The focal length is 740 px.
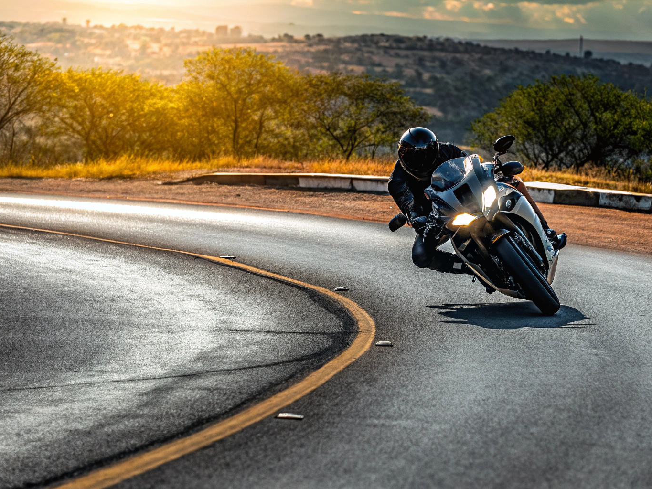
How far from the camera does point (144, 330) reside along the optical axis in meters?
6.86

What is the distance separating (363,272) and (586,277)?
2.85 metres

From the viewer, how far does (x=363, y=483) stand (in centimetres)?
354

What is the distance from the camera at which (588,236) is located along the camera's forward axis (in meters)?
12.8

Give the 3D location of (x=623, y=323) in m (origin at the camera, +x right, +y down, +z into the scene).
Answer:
(2.80, 0.74, 6.91)

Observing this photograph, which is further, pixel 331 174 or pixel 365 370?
pixel 331 174

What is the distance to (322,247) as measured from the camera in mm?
11589

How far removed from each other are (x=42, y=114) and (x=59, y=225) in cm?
3162

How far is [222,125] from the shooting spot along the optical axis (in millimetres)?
47720

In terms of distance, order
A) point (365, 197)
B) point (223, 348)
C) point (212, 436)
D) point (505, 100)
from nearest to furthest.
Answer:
point (212, 436) < point (223, 348) < point (365, 197) < point (505, 100)

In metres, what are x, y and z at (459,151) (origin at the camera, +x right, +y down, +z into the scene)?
(1.49, -1.04, 8.18)

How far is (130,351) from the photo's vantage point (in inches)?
241

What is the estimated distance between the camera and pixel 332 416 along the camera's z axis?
14.6 feet

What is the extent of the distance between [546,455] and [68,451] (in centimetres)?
254

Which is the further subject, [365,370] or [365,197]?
[365,197]

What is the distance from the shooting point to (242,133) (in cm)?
4754

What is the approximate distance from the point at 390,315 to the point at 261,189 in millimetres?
12519

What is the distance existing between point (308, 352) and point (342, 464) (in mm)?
2217

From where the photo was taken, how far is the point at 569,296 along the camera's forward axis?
323 inches

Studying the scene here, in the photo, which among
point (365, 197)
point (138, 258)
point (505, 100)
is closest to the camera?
point (138, 258)

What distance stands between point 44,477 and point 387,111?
43555 millimetres

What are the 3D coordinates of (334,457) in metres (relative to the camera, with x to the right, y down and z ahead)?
(0.05, 1.11, 3.85)

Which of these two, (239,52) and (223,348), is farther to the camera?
(239,52)
